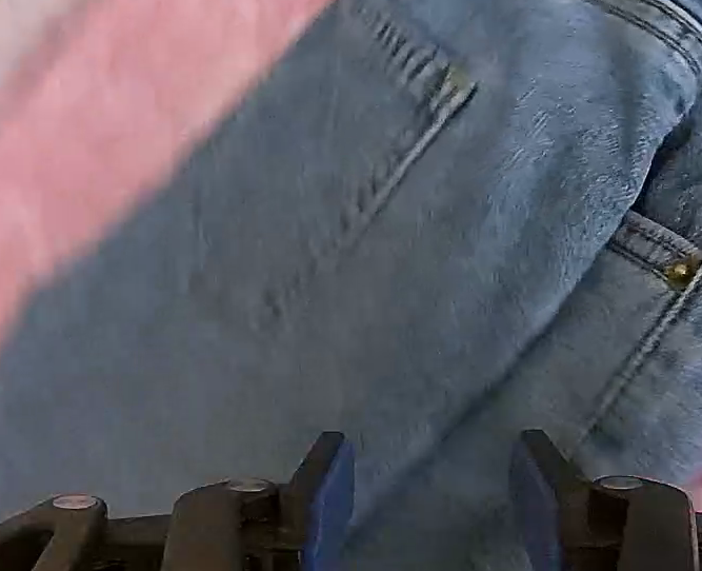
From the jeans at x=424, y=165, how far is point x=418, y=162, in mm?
3 mm
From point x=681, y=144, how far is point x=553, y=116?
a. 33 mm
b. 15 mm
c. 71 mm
a
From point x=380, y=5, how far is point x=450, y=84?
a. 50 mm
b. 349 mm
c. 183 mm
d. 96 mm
a
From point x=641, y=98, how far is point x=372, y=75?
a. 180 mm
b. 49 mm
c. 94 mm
c
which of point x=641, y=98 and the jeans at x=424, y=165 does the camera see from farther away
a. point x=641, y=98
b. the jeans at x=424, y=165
b
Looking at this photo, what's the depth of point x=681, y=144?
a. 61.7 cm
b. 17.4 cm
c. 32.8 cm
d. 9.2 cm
b
